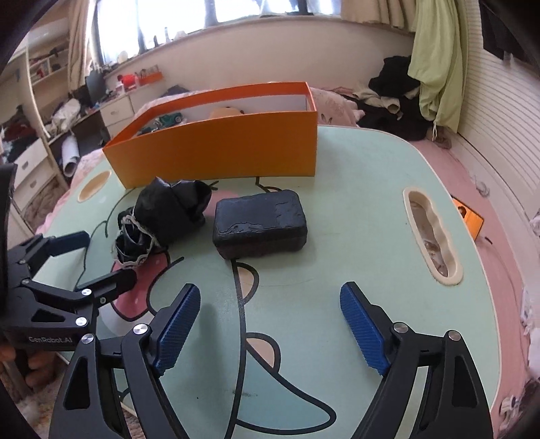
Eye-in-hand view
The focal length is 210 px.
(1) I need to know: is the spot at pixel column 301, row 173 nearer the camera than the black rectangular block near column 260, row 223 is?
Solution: no
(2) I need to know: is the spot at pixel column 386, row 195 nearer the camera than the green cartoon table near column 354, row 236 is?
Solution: no
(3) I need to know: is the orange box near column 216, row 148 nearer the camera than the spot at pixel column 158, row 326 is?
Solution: no
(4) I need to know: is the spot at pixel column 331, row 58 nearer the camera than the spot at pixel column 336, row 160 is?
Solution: no
